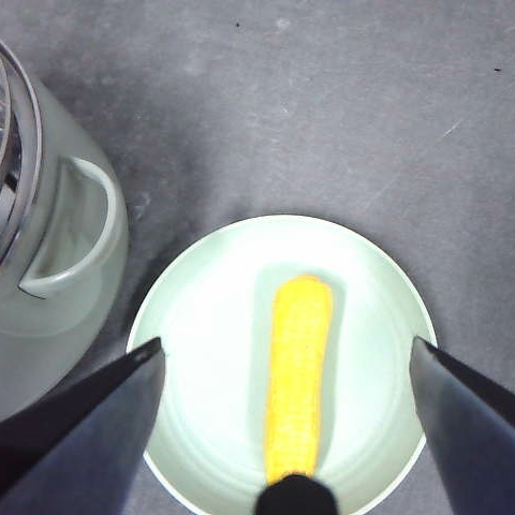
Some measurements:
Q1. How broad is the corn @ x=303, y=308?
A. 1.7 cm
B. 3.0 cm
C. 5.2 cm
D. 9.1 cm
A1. B

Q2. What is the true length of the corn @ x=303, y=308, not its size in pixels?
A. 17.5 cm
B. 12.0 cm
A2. B

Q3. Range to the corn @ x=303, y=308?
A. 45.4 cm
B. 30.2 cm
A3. B

